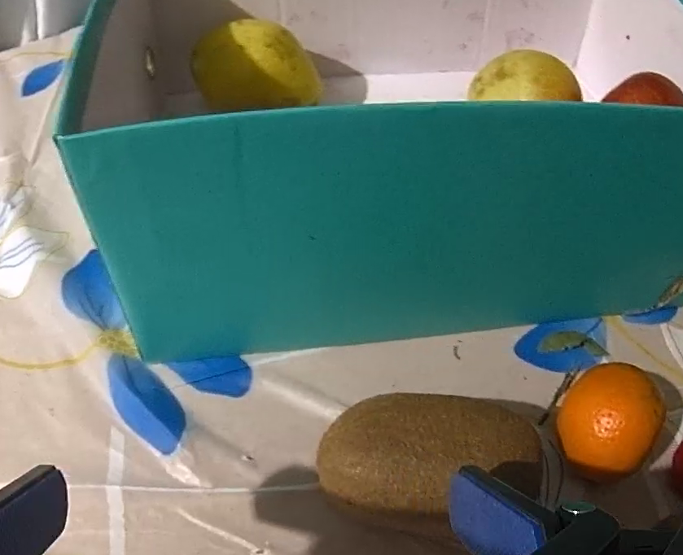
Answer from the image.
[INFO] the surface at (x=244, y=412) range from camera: 21.9 centimeters.
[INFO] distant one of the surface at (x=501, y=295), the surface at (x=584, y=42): The surface at (x=584, y=42).
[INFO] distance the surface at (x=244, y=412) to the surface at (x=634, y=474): 15.1 centimeters.
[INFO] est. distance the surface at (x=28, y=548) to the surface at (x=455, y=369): 17.2 centimeters.
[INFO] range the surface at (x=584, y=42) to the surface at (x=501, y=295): 24.8 centimeters.
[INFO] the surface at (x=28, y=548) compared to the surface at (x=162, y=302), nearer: The surface at (x=28, y=548).
